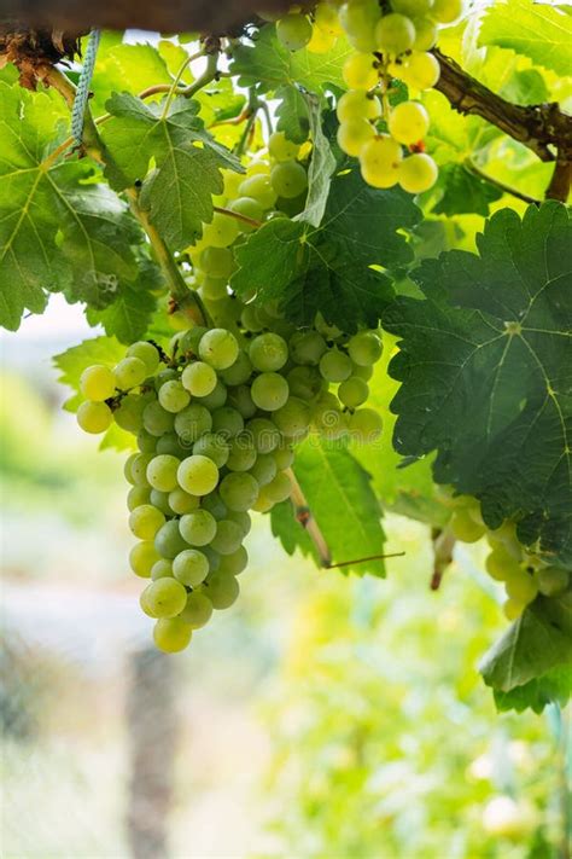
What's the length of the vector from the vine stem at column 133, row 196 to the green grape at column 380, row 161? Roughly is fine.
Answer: 0.14 m
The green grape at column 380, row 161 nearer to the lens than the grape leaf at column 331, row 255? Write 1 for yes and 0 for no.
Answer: 1
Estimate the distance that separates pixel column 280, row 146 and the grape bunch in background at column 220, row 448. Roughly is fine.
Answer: 0.14 m
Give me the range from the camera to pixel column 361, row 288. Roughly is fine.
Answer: 0.61 m
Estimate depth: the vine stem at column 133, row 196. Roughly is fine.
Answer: 0.61 m
